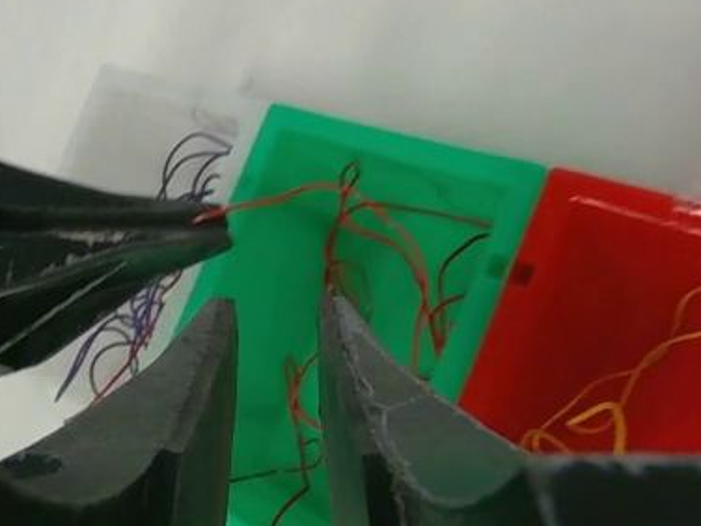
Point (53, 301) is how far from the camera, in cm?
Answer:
Approximately 23.0cm.
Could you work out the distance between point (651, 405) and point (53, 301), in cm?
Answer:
Approximately 20.3cm.
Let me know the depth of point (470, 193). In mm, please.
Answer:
Approximately 281mm.
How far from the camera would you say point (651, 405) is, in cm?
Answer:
Approximately 29.1cm.
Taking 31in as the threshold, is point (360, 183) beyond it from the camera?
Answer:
Nope.
